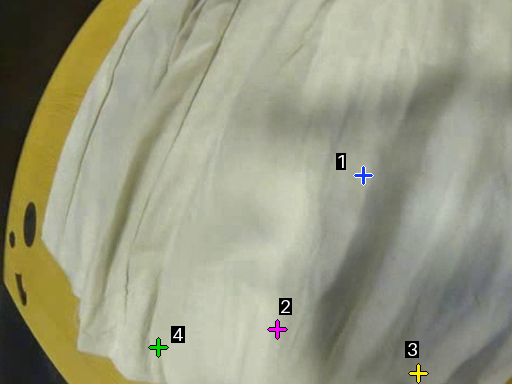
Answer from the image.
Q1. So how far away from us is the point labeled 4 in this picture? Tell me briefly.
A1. Around 0.18 m.

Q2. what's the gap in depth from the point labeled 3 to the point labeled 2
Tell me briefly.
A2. Around 0.04 m, I think.

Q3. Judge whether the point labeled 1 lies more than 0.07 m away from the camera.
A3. yes

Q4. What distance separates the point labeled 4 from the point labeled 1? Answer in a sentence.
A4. It comes to 0.15 m.

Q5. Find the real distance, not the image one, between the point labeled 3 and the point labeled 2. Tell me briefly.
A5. 0.07 m or so.

